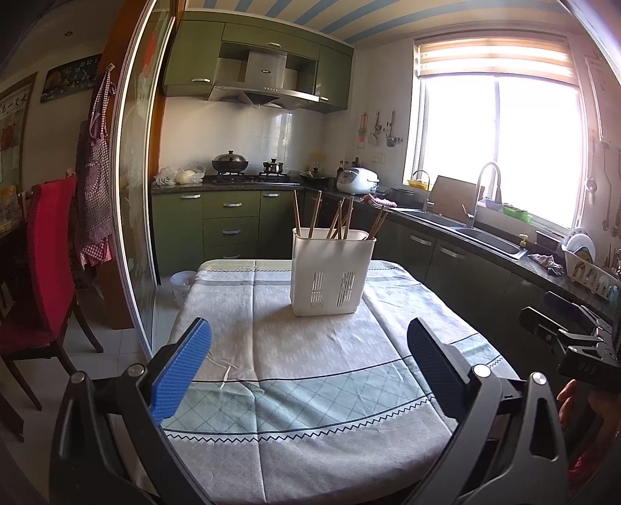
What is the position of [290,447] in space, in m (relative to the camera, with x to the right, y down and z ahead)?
(-0.019, 0.212, 0.200)

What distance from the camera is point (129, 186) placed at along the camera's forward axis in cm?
87.7

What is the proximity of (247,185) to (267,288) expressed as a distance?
4.664ft

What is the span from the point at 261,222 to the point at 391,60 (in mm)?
1942

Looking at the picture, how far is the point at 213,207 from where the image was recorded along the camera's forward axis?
169.6 centimetres

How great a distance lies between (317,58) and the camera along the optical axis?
170.4cm

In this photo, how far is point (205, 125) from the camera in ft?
6.064

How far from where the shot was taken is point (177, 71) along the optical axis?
48.45 inches

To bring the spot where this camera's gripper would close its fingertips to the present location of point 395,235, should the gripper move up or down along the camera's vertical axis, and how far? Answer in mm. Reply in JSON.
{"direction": "up", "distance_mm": 139}

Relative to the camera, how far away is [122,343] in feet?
3.396

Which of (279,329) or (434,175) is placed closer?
(279,329)

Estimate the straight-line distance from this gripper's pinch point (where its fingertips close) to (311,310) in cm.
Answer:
32.2

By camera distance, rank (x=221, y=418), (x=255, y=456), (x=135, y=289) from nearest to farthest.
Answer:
1. (x=255, y=456)
2. (x=221, y=418)
3. (x=135, y=289)

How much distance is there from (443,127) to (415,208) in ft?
2.369

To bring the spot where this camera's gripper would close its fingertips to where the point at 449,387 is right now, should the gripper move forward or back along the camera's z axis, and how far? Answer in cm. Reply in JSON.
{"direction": "back", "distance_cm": 6.4}

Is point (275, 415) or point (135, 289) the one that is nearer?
point (275, 415)

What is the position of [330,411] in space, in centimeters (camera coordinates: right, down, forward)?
(2.8, 19.8, 25.5)

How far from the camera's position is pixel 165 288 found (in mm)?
1664

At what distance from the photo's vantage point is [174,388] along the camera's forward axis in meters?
0.070

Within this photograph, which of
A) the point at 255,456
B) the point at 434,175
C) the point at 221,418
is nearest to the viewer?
the point at 255,456

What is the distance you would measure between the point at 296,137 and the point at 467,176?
1733 mm

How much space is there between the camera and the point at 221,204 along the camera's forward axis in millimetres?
1721

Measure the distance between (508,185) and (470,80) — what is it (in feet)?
2.812

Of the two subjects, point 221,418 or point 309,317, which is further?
point 309,317

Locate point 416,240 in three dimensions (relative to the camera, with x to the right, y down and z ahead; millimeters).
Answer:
(532, -71, 1091)

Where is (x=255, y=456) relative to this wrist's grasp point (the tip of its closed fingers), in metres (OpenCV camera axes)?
(-0.056, 0.181, 0.052)

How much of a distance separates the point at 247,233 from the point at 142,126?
118.7cm
